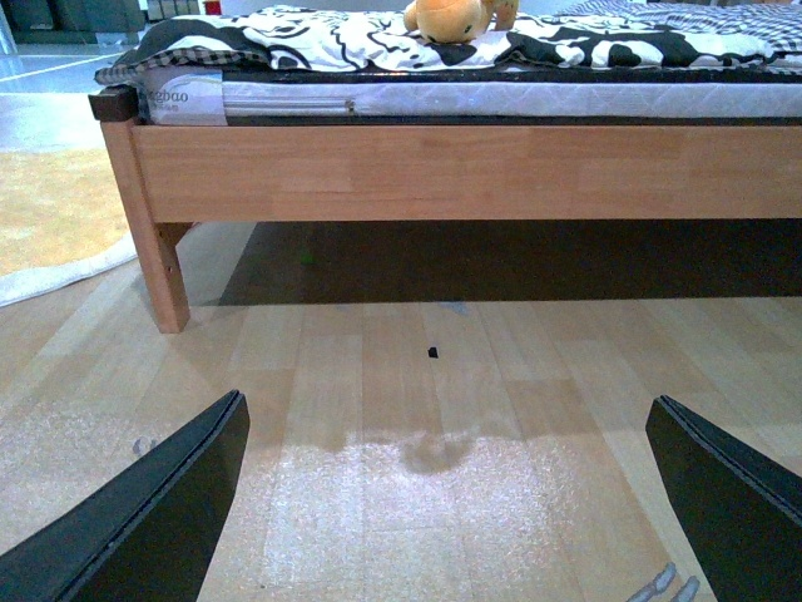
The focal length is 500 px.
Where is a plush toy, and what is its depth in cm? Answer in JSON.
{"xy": [446, 21], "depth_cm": 81.9}
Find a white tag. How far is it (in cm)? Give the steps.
Location: (184, 94)
Endpoints: (147, 96), (222, 96)
Size in pixels = 222 − 147 = 75 px
Actual size ≈ 12.1 cm
Depth = focal length × actual size ÷ size in pixels = 500 × 12.1 ÷ 75 = 80.7 cm
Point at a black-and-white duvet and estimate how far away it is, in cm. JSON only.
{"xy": [204, 47], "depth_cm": 76.2}
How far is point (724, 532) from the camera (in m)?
0.081
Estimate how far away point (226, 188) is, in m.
0.844
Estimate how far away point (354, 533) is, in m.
0.648
